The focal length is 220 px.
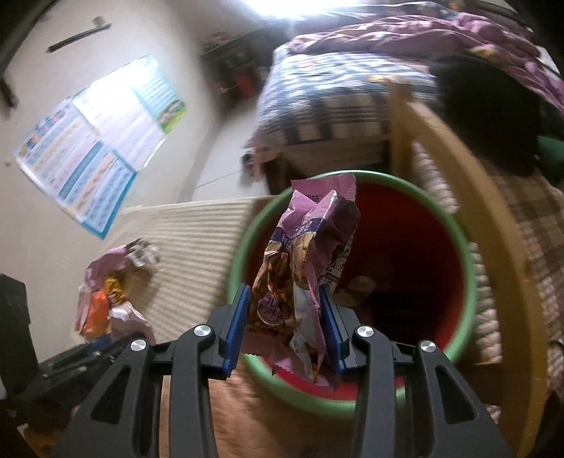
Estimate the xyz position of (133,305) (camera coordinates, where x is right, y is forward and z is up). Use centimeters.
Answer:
(-26.8, 31.1, -12.2)

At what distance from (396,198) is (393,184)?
1.8 cm

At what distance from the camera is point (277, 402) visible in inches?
5.82

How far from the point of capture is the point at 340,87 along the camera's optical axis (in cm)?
34.3

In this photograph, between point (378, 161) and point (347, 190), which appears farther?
point (378, 161)

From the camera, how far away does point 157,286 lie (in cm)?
30.9

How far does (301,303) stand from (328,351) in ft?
0.079

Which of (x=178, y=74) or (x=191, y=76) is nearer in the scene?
(x=178, y=74)

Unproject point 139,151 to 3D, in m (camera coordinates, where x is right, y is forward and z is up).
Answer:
(-0.754, 0.900, 0.459)

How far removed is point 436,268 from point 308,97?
0.361 metres

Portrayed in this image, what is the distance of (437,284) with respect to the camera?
0.677 feet

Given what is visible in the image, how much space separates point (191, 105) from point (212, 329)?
1.817 meters

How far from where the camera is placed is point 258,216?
253 millimetres

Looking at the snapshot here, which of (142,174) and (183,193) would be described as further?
(183,193)

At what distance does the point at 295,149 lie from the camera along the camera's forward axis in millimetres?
374

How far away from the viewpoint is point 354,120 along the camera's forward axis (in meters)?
0.343

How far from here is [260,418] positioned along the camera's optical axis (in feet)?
0.447

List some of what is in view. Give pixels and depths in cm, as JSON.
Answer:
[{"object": "purple snack bag", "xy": [310, 261], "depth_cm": 9.9}]
